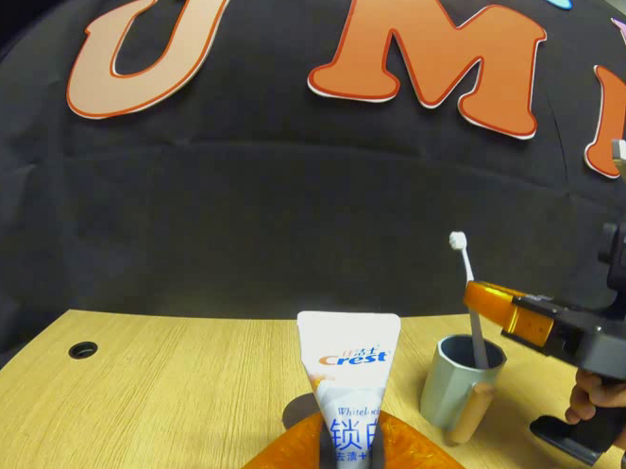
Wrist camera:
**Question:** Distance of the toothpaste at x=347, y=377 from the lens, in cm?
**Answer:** 9.9 centimeters

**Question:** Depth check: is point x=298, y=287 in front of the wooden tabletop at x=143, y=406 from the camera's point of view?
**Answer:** no

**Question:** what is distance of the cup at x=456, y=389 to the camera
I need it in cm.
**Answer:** 24.0 centimeters

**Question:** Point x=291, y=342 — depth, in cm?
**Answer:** 45.3 centimeters

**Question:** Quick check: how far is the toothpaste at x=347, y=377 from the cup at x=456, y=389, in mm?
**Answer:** 223 millimeters

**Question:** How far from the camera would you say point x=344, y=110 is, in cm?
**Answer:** 38.6 centimeters

